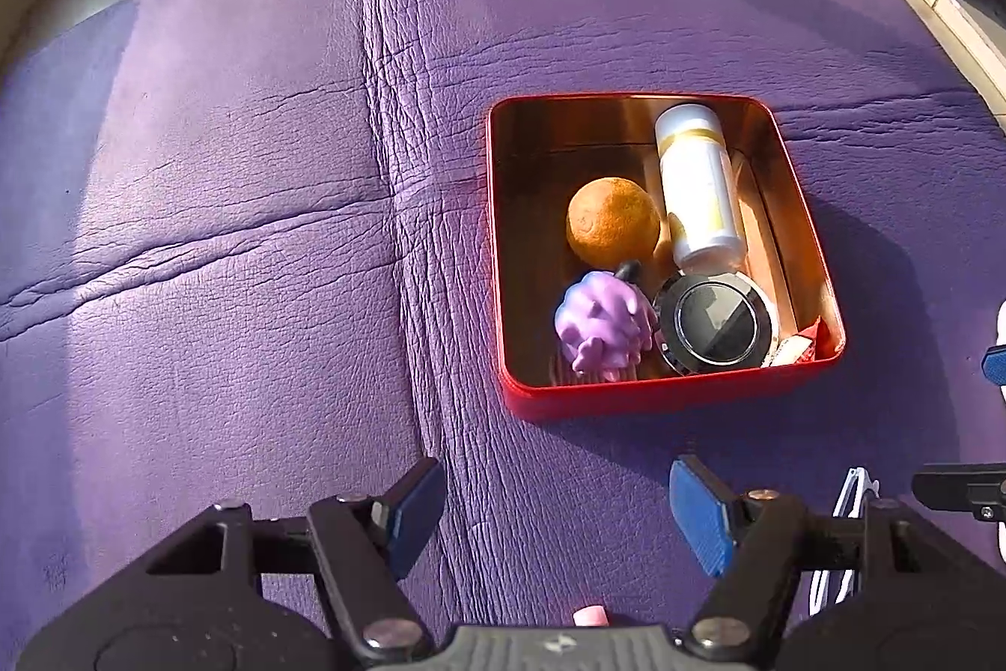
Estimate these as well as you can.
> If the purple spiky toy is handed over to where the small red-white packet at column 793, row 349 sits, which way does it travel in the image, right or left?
right
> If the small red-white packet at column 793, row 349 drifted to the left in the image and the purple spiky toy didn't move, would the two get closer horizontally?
yes
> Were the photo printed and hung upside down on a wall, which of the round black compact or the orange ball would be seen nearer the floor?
the orange ball
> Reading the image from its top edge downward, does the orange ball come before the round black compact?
yes
